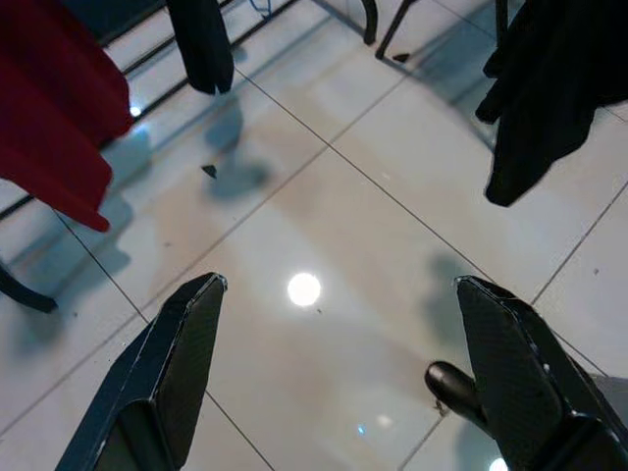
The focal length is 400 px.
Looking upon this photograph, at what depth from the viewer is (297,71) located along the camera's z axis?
0.975 m

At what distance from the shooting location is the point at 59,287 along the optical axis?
0.785 metres

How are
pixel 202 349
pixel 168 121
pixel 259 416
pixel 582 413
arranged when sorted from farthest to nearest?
pixel 168 121 > pixel 259 416 > pixel 202 349 > pixel 582 413

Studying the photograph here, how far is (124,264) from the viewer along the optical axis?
0.801 meters

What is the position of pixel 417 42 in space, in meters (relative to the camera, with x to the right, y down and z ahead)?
(0.257, -0.489, 1.014)

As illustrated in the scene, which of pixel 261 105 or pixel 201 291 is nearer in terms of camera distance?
pixel 201 291

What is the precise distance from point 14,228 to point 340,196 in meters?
0.695

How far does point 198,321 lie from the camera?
0.091 m

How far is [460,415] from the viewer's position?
0.678 m

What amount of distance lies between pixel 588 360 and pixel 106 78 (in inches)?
39.66

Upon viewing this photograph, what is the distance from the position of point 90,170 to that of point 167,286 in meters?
0.255

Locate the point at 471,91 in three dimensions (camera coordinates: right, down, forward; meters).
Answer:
(0.377, -0.346, 0.967)

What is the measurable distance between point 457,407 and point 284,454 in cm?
30.7

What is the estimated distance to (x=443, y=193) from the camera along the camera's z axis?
860 millimetres

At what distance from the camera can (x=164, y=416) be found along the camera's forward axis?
6.9 cm

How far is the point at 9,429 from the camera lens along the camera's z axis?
2.233 feet

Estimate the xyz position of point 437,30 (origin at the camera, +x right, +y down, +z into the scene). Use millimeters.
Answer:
(312, -527, 1029)

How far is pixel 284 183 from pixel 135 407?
813 mm

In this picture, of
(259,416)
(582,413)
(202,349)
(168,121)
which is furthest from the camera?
(168,121)

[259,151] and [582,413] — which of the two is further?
[259,151]

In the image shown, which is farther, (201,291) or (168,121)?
(168,121)

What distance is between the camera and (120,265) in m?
0.800

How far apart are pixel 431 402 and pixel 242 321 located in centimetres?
37.3
